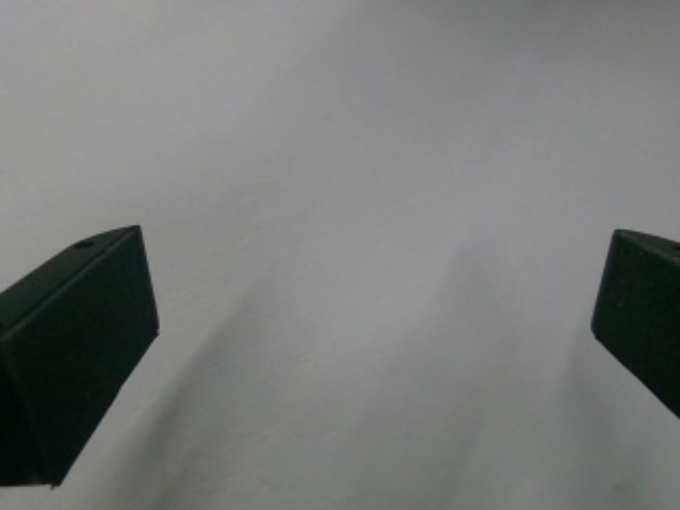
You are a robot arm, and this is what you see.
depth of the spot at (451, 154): 15.8 cm
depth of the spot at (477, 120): 16.7 cm
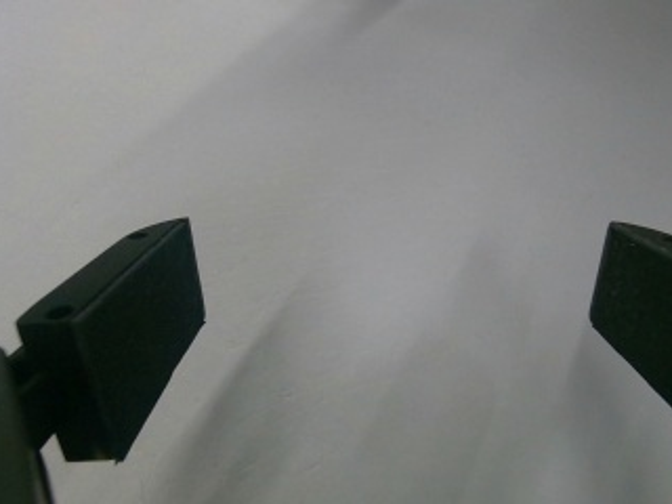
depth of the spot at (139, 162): 16.3 cm
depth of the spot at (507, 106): 16.8 cm
